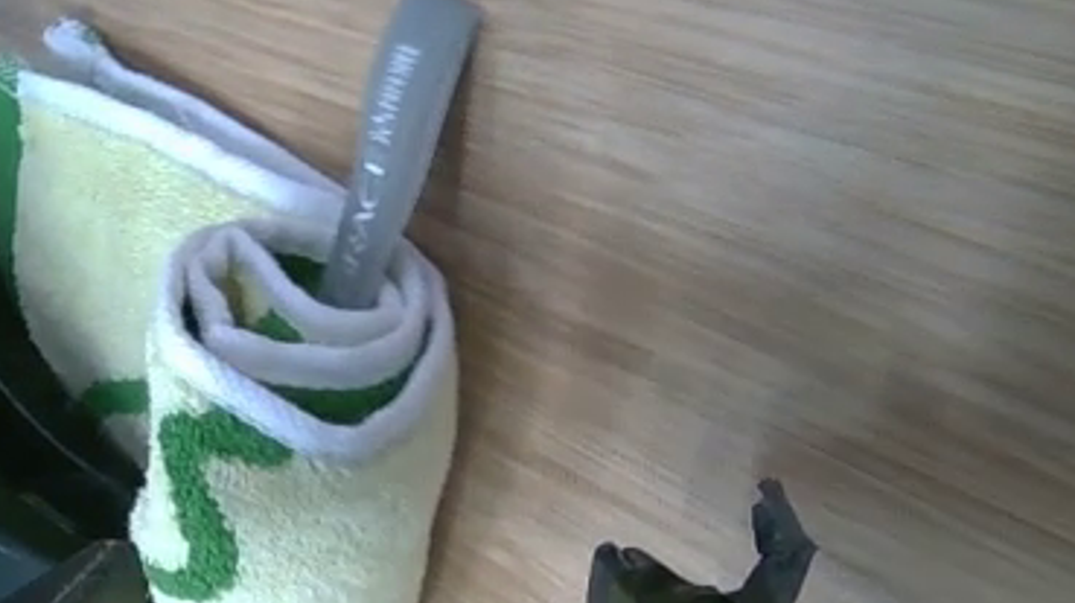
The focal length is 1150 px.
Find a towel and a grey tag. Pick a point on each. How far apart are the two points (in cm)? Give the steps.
Towel: pixel (284, 420), depth ≈ 15.4 cm
Grey tag: pixel (432, 27), depth ≈ 15.6 cm
Offset in the image plane ≈ 5.7 cm
Depth offset = 15.6 - 15.4 = 0.2 cm
Straight-line distance = √(offset in the image plane² + depth offset²) = √(5.7² + 0.2²) = 5.7 cm
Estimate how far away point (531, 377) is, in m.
0.17
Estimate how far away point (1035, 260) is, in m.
0.11
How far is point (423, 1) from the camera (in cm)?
15.6
